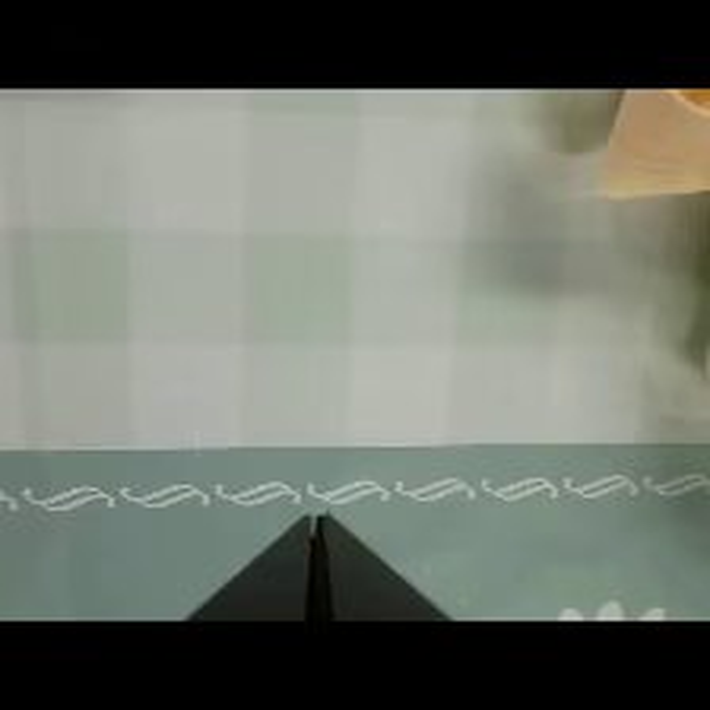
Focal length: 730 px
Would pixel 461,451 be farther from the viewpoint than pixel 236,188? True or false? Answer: True
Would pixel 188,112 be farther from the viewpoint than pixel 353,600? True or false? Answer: True
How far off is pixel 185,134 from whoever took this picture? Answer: Pixel 185,134 appears at a camera distance of 259 millimeters.
